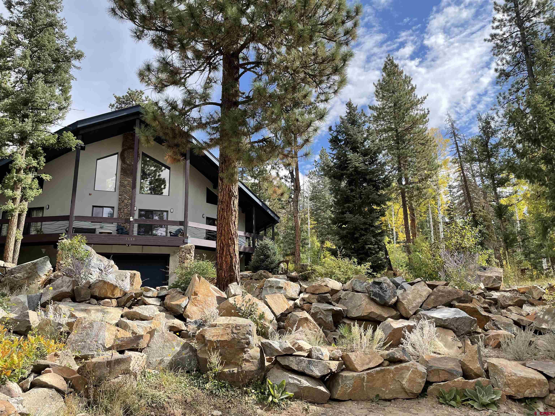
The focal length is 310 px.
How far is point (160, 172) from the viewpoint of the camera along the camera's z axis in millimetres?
17281

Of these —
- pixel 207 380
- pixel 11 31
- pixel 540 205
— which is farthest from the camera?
pixel 540 205

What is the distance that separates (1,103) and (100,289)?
12.3 m

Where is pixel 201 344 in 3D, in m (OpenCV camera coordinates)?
(-1.09, 1.96, 4.53)

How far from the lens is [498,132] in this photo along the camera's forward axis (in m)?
20.0

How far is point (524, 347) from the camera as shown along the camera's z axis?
5.12 m

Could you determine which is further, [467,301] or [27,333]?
[467,301]

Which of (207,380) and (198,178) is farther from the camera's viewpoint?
(198,178)

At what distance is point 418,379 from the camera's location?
4344 millimetres

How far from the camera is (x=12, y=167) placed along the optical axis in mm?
13703

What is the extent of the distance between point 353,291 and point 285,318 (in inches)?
72.4

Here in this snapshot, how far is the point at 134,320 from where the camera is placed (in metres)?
5.77

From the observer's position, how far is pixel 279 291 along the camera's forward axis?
25.8ft

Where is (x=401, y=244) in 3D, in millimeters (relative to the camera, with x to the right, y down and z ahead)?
(9525, 2800, 24219)

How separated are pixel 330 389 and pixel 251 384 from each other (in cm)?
114

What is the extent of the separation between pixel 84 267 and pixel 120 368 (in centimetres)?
465

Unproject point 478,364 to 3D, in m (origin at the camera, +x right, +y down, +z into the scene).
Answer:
(2.80, 2.18, 4.38)

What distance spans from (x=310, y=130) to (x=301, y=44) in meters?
2.08

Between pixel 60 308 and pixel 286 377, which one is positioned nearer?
pixel 286 377

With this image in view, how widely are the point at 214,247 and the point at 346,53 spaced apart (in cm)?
1214

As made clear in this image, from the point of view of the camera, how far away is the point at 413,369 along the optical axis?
439 cm

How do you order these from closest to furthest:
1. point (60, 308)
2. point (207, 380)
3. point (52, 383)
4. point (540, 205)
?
1. point (52, 383)
2. point (207, 380)
3. point (60, 308)
4. point (540, 205)

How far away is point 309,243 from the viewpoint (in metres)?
27.2
